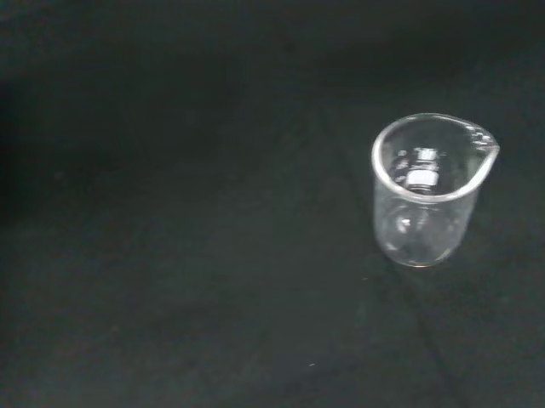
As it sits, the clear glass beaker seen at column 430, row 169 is 3.1 inches tall.
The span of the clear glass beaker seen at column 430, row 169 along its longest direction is 3.4 inches.
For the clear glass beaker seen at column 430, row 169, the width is 2.1 inches.
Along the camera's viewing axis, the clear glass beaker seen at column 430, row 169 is 11.3 inches out.
